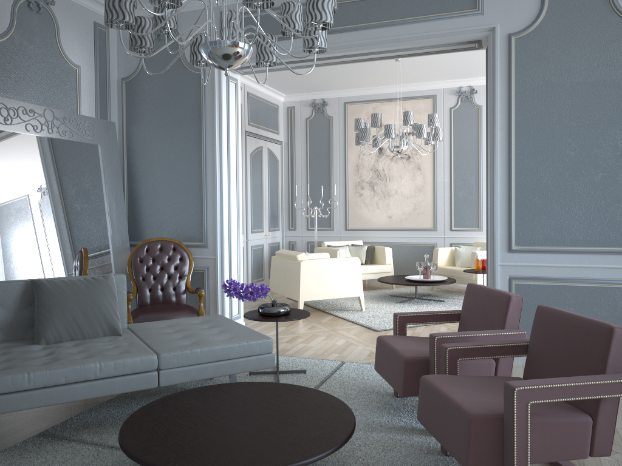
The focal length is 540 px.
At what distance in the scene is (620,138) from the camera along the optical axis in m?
3.34

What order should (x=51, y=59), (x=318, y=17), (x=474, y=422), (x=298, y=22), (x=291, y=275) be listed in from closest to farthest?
(x=474, y=422) → (x=318, y=17) → (x=298, y=22) → (x=51, y=59) → (x=291, y=275)

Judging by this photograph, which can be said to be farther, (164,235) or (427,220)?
(427,220)

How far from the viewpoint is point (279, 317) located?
323 cm

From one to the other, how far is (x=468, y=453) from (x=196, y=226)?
122 inches

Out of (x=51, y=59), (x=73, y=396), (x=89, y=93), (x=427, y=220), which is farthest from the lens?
(x=427, y=220)

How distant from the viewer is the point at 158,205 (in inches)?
178

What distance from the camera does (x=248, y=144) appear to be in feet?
22.9

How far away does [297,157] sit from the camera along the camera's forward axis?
7.98 m

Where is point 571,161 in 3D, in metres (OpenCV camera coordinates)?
(1.66, -0.40, 3.43)

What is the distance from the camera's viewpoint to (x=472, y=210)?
23.4 feet

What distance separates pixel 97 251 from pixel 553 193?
332cm

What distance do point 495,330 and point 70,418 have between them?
2103 millimetres

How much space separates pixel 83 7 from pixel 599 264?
420 centimetres

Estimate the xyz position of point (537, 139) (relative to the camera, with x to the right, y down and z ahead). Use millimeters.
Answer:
(1473, -544, 3498)

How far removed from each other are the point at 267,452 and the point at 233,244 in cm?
281

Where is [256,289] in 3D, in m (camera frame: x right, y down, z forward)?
(-0.34, 0.41, 3.33)

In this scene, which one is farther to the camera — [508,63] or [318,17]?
[508,63]

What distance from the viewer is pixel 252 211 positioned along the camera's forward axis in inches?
278

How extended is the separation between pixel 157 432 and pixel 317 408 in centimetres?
62

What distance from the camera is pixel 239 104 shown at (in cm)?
455

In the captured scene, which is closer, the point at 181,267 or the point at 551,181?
the point at 551,181

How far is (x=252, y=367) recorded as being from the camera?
2.73 m
